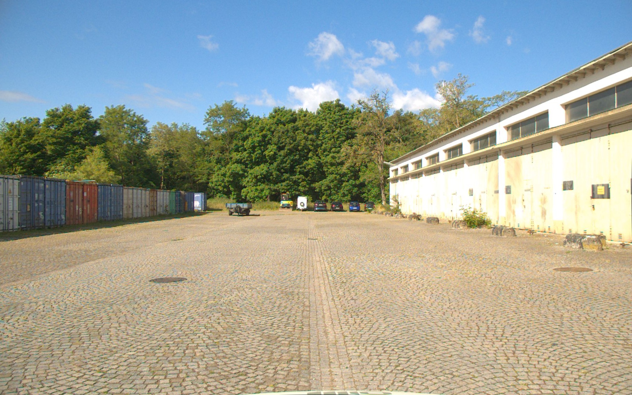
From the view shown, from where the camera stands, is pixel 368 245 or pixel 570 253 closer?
pixel 570 253

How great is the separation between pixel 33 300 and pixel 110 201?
30.9 metres

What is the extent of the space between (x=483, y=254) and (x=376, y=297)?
21.8ft

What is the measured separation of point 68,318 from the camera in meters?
7.30

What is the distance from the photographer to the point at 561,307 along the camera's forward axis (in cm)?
724

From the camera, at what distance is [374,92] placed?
64636 millimetres

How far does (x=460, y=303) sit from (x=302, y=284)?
3.44 metres

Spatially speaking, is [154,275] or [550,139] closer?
[154,275]

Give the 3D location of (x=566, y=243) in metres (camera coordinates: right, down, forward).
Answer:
(7.14, 1.37, 15.50)

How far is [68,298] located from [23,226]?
65.0ft

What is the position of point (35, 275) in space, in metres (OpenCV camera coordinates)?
(-6.57, 1.79, 12.23)

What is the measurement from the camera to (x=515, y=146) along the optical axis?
81.4 feet

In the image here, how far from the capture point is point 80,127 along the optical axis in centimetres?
7067

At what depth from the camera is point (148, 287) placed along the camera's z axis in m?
10.1

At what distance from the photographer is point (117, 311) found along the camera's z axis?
7.85m

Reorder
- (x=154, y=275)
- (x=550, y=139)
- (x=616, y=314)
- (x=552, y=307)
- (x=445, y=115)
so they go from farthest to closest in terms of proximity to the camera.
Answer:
(x=445, y=115) → (x=550, y=139) → (x=154, y=275) → (x=552, y=307) → (x=616, y=314)

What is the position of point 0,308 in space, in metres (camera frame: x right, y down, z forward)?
(-4.94, 1.67, 8.18)

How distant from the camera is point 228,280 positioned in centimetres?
1083

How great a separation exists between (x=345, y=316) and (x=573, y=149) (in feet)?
51.9

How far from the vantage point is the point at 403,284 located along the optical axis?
9.88 meters

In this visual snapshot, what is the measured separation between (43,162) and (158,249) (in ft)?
206

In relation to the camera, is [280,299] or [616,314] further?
[280,299]

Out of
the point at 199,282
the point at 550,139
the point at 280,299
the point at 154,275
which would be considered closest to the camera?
the point at 280,299
